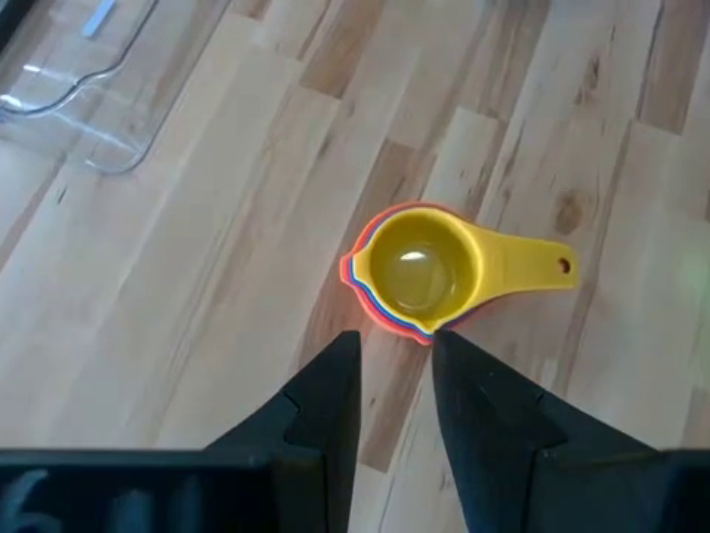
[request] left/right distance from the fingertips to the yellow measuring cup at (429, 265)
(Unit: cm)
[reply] right 3.6
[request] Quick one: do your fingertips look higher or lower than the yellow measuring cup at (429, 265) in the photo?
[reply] lower
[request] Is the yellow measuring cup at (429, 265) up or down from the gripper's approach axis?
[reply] down
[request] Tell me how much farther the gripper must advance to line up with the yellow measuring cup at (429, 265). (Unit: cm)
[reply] 20.1
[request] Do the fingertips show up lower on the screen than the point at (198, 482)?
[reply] no
